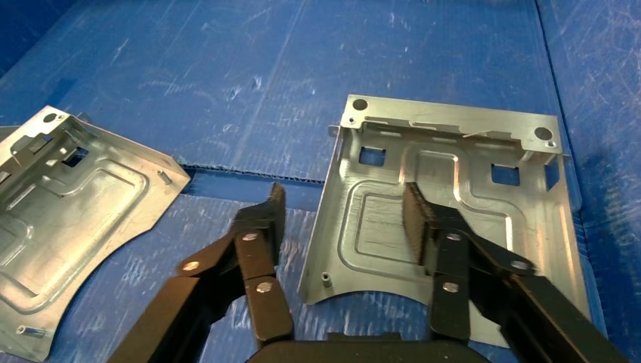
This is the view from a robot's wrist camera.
### How far away from the viewer does the point at (548, 122) sit?
a) 164 mm
b) 109 mm
a

### Where along the depth axis is the point at (268, 237), counting from the camera?
a) 123 mm
b) 267 mm
a

### Given the point at (608, 274) and the point at (32, 61), return the one farther from the camera.
a) the point at (32, 61)
b) the point at (608, 274)
a

### I want to know how far the point at (292, 212) is from the camera.
a) 84 mm
b) 270 mm
c) 124 mm
d) 183 mm
d

### depth of the point at (158, 269)
a) 101 mm
b) 173 mm
c) 59 mm
b

